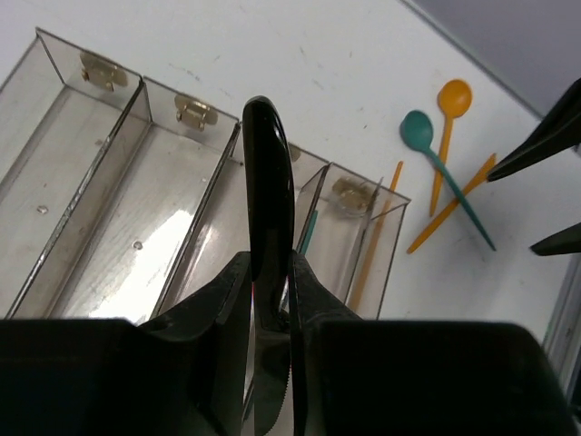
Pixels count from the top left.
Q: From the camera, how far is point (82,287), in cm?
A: 27.9 cm
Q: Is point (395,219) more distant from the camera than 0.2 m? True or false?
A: true
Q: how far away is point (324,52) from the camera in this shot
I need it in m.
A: 0.401 m
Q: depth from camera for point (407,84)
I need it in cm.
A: 42.2 cm
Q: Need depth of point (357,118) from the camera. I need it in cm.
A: 39.1 cm
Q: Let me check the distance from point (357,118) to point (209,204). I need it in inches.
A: 7.5 in
